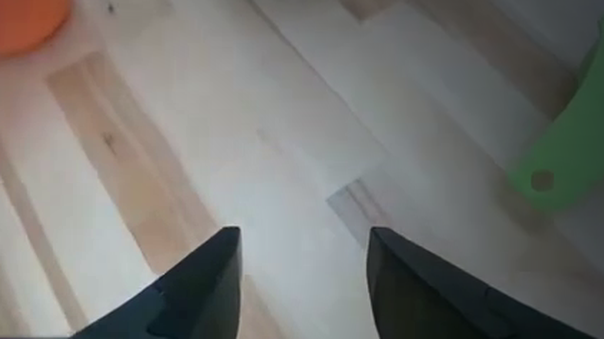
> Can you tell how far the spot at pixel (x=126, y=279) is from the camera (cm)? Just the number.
21.3
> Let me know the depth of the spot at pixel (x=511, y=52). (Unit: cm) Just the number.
28.8
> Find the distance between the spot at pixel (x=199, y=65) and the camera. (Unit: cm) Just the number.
26.5
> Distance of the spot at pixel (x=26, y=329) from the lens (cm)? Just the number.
19.9
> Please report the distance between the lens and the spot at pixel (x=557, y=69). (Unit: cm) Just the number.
28.5
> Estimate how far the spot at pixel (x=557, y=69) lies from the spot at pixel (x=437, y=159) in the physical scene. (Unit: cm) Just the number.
9.9
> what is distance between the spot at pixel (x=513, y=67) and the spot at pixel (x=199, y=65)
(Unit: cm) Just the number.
18.3
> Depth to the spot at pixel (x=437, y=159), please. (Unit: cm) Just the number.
25.4
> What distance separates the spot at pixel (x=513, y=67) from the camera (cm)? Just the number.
28.3
